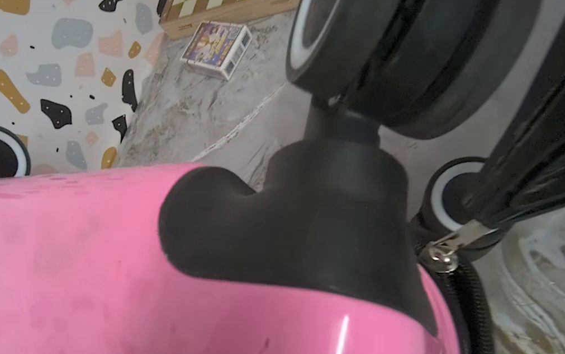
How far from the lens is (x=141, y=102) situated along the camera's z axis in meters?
0.571

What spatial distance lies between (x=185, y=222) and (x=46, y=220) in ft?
0.222

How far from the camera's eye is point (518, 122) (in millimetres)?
146

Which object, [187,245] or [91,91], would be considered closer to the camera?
[187,245]

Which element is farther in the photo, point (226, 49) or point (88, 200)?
point (226, 49)

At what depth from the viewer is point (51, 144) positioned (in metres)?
0.505

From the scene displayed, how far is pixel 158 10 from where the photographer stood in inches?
25.07

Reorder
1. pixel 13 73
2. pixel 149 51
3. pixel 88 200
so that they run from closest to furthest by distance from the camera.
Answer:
pixel 88 200
pixel 13 73
pixel 149 51

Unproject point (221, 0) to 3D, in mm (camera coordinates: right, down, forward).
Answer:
(-80, -202, 518)

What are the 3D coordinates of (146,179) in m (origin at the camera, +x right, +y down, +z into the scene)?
(-0.048, 0.002, 0.132)

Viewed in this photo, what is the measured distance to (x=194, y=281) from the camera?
102 mm

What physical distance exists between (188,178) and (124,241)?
0.029m

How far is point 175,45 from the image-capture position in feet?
1.933

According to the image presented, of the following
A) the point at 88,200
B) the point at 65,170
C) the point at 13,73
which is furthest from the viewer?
the point at 65,170

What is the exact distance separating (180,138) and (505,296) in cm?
38.7

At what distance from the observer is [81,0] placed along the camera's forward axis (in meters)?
0.538

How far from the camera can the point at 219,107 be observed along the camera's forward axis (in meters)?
0.478

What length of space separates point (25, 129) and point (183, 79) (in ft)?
0.694

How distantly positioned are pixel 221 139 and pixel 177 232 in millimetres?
344

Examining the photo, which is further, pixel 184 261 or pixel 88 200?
pixel 88 200

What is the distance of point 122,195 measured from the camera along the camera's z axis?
0.131 metres

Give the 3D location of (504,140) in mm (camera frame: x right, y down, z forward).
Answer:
(83, -11, 151)

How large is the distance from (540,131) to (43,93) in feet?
1.788
